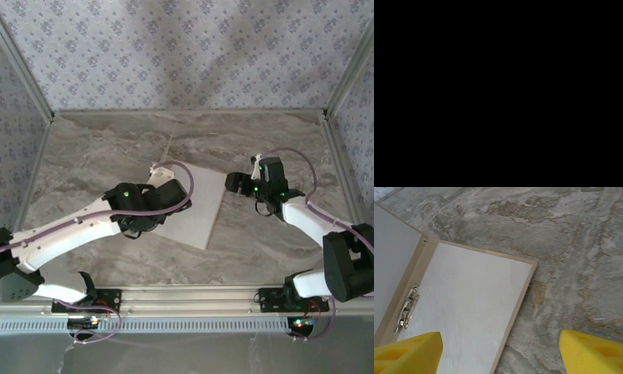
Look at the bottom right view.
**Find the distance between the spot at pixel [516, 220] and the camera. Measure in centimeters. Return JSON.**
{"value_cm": 22.9}

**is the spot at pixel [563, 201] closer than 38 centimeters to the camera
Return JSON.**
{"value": true}

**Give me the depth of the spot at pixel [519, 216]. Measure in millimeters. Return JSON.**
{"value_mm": 229}

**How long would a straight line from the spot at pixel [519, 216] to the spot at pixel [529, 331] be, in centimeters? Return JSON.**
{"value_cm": 16.5}

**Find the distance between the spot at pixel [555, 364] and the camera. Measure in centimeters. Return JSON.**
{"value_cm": 15.6}

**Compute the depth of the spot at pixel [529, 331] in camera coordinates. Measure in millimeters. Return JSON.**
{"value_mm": 177}

